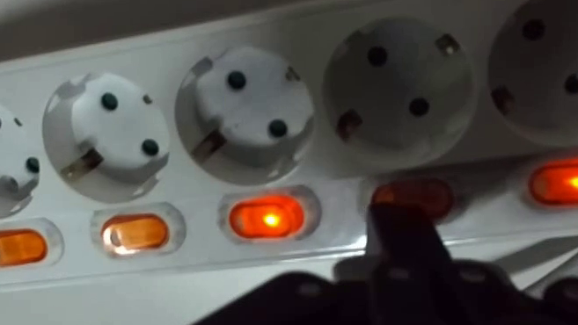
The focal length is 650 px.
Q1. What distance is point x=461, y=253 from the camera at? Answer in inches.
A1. Around 9.1 in.

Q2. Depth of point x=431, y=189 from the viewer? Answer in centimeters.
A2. 17.6 cm, roughly.

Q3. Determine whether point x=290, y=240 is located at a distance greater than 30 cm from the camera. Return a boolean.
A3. False

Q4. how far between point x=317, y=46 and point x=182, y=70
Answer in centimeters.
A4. 3.7 cm or so.

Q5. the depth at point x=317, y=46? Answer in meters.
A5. Approximately 0.169 m.

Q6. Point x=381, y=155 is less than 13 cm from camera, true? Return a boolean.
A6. False

